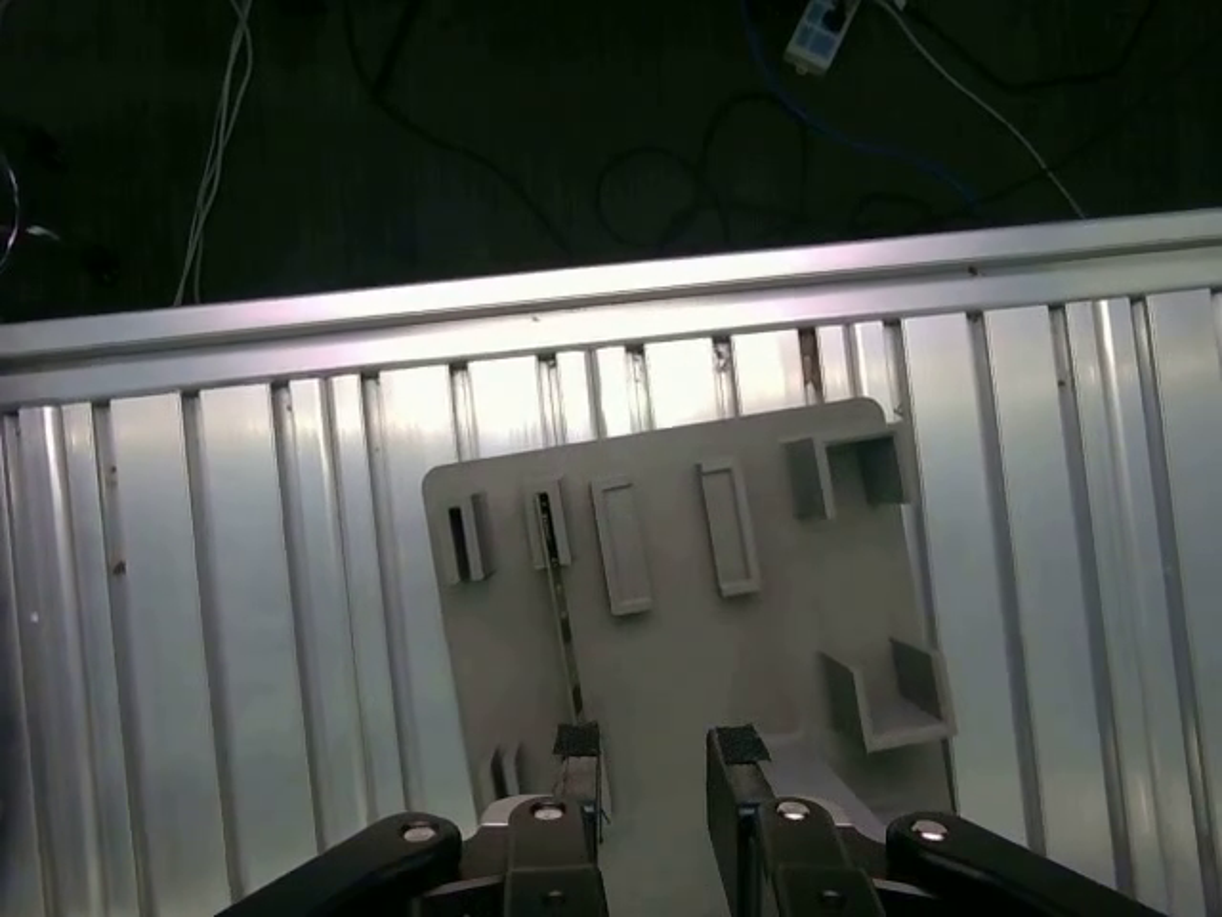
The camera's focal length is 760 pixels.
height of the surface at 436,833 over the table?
Its height is 9.3 inches.

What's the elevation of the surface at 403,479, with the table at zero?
Its height is 0.0 inches.

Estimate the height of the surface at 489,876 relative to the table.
Its height is 9.3 inches.

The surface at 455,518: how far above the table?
Its height is 0.9 inches.

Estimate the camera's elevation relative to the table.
The camera is at 13.4 inches.

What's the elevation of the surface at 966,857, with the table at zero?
Its height is 9.4 inches.

